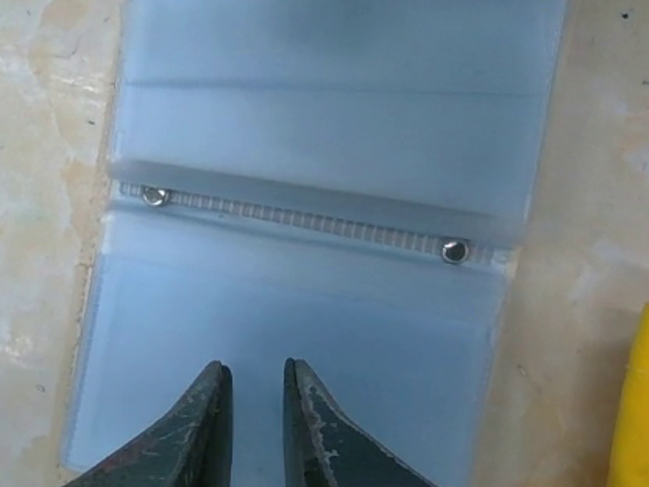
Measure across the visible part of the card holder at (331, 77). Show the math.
Real size ≈ 9.6 cm
Edge pixels: (111, 185), (511, 254)
Size in the image = sqrt((511 - 111)^2 + (254 - 185)^2) = 406 px
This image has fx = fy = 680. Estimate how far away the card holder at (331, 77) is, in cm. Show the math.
Depth = focal length * real size / size in the image = 680 * 9.6 / 406 = 16.1 cm
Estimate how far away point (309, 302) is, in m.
0.158
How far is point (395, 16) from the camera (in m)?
0.150
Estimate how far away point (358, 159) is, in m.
0.154
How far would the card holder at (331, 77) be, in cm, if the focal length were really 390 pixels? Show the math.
Depth = focal length * real size / size in the image = 390 * 9.6 / 406 = 9.2 cm
